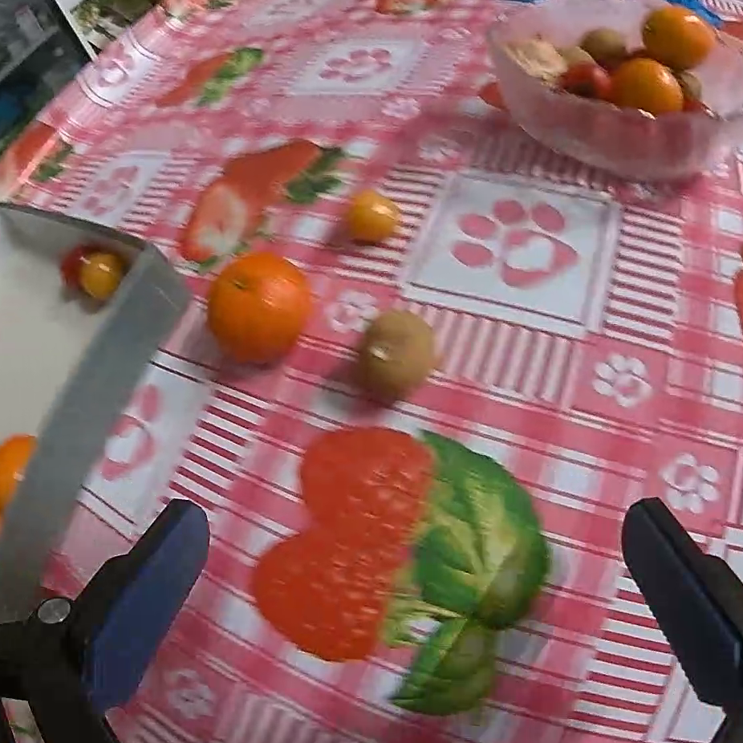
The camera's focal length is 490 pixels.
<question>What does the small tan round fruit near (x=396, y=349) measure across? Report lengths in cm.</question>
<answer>2.4</answer>
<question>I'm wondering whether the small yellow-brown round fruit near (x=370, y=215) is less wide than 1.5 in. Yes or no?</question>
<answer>Yes</answer>
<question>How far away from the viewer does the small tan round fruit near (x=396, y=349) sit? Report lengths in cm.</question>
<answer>14.6</answer>
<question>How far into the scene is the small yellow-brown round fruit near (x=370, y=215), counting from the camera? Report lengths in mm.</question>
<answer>185</answer>
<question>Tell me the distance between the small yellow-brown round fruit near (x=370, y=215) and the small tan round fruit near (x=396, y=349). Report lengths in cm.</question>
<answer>6.7</answer>
